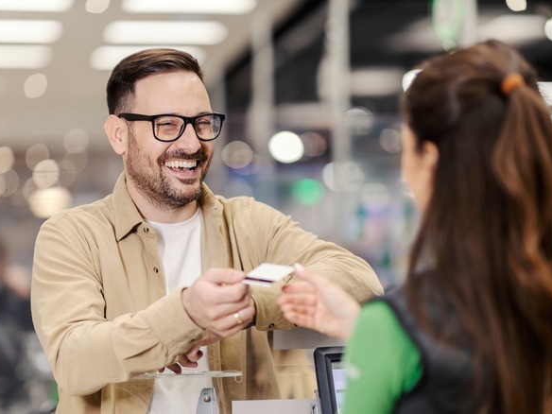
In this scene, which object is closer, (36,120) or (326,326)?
(326,326)

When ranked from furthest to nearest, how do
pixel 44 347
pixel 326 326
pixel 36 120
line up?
pixel 36 120 > pixel 44 347 > pixel 326 326

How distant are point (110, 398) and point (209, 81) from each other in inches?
527

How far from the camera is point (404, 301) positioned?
4.34 feet

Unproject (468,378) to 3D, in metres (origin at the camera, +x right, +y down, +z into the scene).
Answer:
(0.25, 0.22, 1.28)

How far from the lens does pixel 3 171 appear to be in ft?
51.2

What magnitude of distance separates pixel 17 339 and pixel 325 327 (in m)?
5.36

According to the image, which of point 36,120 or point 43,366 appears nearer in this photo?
point 43,366

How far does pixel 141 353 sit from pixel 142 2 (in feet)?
29.5

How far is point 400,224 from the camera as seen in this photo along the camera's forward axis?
951cm

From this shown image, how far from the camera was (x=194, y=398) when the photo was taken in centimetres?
194

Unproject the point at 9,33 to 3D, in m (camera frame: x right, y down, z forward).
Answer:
(-3.13, -2.04, 11.38)

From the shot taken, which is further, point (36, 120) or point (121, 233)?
point (36, 120)

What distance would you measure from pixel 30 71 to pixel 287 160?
4125 mm

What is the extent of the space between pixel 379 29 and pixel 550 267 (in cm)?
1131

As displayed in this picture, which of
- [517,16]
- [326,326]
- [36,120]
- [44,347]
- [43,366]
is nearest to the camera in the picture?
[326,326]

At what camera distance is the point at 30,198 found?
13.9 metres

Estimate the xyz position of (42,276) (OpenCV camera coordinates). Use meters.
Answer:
(-0.51, 0.15, 2.10)

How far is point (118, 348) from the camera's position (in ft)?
6.05

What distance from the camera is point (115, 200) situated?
229 centimetres

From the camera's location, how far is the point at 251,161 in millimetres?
13019

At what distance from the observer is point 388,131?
9.88 m

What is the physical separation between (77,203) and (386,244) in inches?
250
